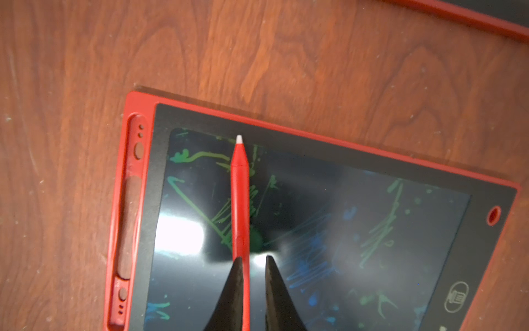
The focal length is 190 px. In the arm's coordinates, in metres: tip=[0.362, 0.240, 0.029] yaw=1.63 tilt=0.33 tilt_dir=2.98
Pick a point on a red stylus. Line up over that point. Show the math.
Red stylus: at (240, 200)
Where the gripper would land: (256, 255)
Gap right in the picture ≈ -0.008 m
Gap up in the picture ≈ 0.033 m
Picture right, in the arm's axes = (cos(yaw), sin(yaw)) = (cos(1.63), sin(1.63)) = (-0.059, 0.998)
Picture up, in the arm's axes = (-sin(yaw), cos(yaw)) = (-0.998, -0.059)
Move = gap right * picture right + gap up * picture up = -0.008 * (-0.059, 0.998) + 0.033 * (-0.998, -0.059) = (-0.032, -0.010) m
Goal = tip + move = (0.362, 0.240) + (-0.032, -0.010) = (0.330, 0.230) m
Distance to move = sqrt((-0.032)^2 + (-0.010)^2) = 0.034 m
Lined up already (within 0.02 m)? 0.034 >= 0.02, so no
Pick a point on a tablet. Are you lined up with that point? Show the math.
Tablet: at (151, 200)
Where the gripper would land: (256, 255)
Gap right in the picture ≈ -0.055 m
Gap up in the picture ≈ 0.031 m
Picture right, in the arm's axes = (cos(yaw), sin(yaw)) = (cos(1.63), sin(1.63)) = (-0.059, 0.998)
Picture up, in the arm's axes = (-sin(yaw), cos(yaw)) = (-0.998, -0.059)
Move = gap right * picture right + gap up * picture up = -0.055 * (-0.059, 0.998) + 0.031 * (-0.998, -0.059) = (-0.028, -0.057) m
Goal = tip + move = (0.362, 0.240) + (-0.028, -0.057) = (0.334, 0.183) m
Distance to move = sqrt((-0.028)^2 + (-0.057)^2) = 0.064 m
Lined up (within 0.02 m)? 0.064 >= 0.02, so no
